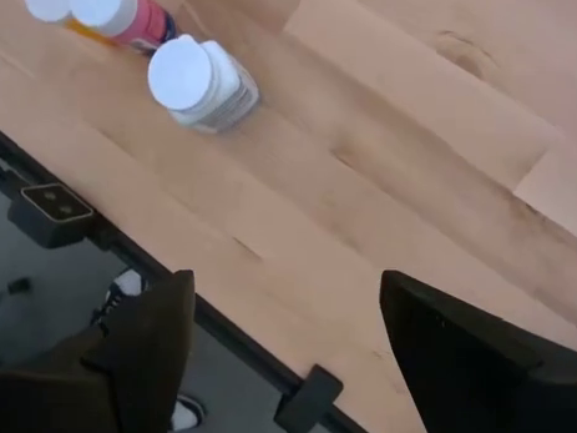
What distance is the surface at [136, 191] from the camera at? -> 32.5 centimeters.
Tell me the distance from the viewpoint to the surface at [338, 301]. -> 30.3 centimeters.
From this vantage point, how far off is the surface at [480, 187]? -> 27.8 centimeters.
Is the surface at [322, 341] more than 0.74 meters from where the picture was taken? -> No.
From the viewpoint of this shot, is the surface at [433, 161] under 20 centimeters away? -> No.
